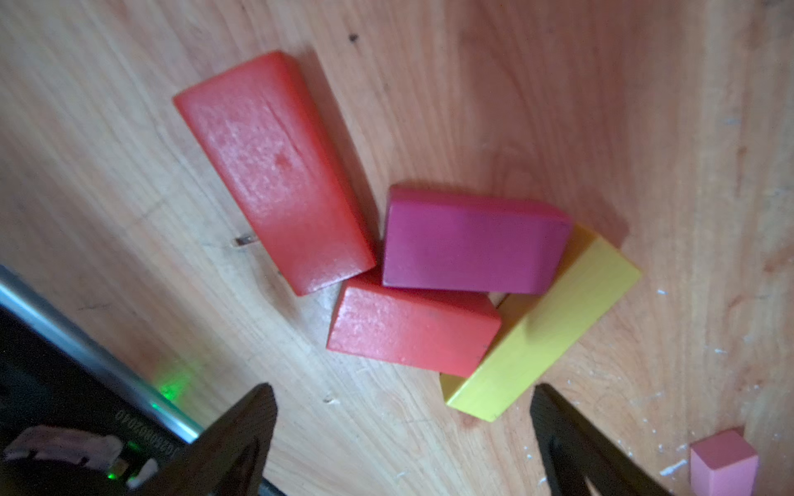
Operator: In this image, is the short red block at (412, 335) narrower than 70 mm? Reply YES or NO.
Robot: YES
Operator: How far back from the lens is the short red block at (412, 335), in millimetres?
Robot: The camera is 103 mm from the short red block at (412, 335).
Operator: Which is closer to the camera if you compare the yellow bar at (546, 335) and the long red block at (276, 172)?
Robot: The long red block is closer.
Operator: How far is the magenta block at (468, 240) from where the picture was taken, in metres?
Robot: Roughly 0.091 m.
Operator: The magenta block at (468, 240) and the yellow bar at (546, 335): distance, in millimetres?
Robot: approx 55 mm
